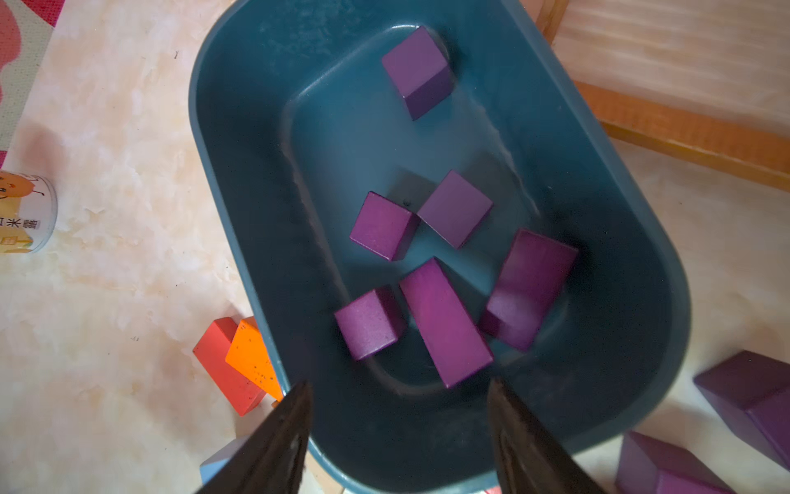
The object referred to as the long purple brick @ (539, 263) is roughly 2.2 inches long.
